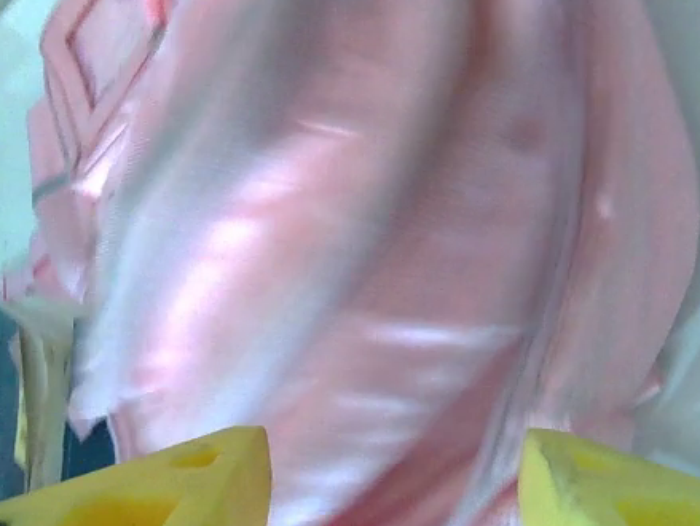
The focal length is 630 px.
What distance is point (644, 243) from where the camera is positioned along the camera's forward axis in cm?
21.0

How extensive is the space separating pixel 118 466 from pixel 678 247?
19.6 cm

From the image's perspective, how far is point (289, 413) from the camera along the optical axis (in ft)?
0.687

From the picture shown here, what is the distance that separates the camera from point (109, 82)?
0.396 metres

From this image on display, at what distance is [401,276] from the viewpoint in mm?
198

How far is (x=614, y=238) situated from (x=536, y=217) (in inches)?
1.32

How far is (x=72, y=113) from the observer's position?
41.6 cm

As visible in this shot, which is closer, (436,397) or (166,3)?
(436,397)

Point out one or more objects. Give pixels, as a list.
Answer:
- glossy pink bag (357, 219)

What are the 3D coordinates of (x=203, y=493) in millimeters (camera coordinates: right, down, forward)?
(-17, 26, 73)

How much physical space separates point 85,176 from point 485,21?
29.3cm

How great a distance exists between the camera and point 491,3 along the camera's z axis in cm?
20.0

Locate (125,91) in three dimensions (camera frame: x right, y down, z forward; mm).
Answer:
(-134, -102, 376)

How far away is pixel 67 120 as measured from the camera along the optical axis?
1.377 feet

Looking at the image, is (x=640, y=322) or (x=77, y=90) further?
(x=77, y=90)

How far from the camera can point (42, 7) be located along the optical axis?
0.565 metres

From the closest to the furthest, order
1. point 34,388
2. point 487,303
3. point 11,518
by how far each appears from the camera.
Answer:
point 11,518 → point 487,303 → point 34,388

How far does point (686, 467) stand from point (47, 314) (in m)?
0.463
